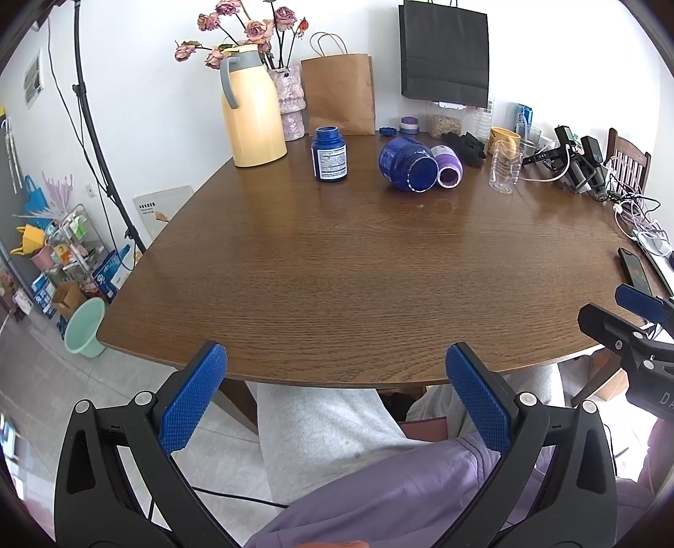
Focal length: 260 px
Input: From where the camera stands, is the spot at pixel (224,141) or the table at (358,270) closer?
Options: the table at (358,270) | the spot at pixel (224,141)
Output: the table at (358,270)
Input: So how far away from us is the spot at pixel (530,202) in this picture?
Options: 39.2 cm | 183.2 cm | 109.5 cm | 65.5 cm
Output: 39.2 cm
Input: Depth of the spot at pixel (212,235) from the viewer?
Options: 11.2 cm | 6.1 cm | 37.3 cm | 20.4 cm
Output: 37.3 cm
Input: Estimate depth: the spot at pixel (345,197).
Options: 184.8 cm | 389.3 cm | 41.6 cm | 87.7 cm
Output: 41.6 cm
Input: So how far away from us is the spot at pixel (493,195) in this picture?
Options: 40.8 cm | 10.8 cm | 26.2 cm | 16.8 cm
Output: 40.8 cm
Input: What's the distance to the spot at pixel (212,250) from the camera position?
Options: 60.1 cm | 105.0 cm | 34.4 cm | 183.3 cm
Output: 34.4 cm
